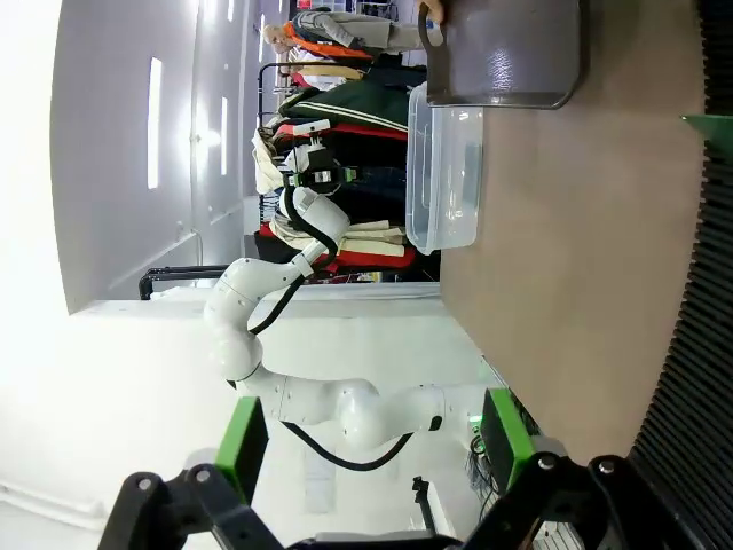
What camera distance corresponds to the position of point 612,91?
0.34 metres

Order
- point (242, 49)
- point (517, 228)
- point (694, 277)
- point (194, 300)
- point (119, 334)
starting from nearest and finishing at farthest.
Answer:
1. point (694, 277)
2. point (517, 228)
3. point (119, 334)
4. point (194, 300)
5. point (242, 49)

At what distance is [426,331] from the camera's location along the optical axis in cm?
205.2

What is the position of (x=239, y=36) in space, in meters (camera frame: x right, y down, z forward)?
(-1.986, -3.863, 5.427)

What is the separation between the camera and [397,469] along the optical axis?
2.34m

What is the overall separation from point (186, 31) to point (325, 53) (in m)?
1.63

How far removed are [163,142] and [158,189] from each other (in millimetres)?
431

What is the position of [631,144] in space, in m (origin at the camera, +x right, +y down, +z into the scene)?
(0.255, -0.134, 0.325)

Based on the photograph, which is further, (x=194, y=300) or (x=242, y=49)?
(x=242, y=49)

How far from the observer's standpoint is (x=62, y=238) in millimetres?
1780

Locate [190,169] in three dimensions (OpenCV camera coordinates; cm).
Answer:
(-185.2, -120.3, 395.1)

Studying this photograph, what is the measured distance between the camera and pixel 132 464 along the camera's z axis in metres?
2.17

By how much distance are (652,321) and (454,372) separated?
1881 mm

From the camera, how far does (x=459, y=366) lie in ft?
6.96

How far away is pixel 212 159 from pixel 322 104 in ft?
11.46

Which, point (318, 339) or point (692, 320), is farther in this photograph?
point (318, 339)

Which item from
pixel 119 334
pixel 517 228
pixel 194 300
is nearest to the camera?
pixel 517 228

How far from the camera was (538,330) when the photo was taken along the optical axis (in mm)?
537

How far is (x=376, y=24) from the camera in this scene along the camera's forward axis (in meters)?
2.70

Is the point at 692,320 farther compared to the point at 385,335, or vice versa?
the point at 385,335

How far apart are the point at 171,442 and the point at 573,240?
2.42 metres

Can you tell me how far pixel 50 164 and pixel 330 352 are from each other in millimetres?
1780

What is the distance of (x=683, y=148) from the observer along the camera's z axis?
0.843 ft
